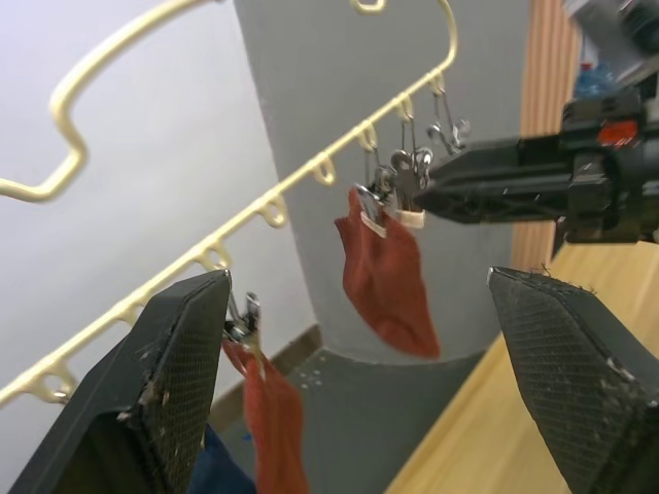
* **more distant: the surface at x=168, y=301 or the surface at x=30, y=465:** the surface at x=168, y=301
* **the surface at x=151, y=309 or the surface at x=438, y=458 farther away:** the surface at x=438, y=458
* **depth reading for the surface at x=167, y=355:** 6 cm
* **sensor-to-surface at x=603, y=389 distance:** 6 cm
* **the surface at x=167, y=355 → the surface at x=600, y=426 length:** 7 cm
* **the surface at x=600, y=426 distance from lens:** 6 cm
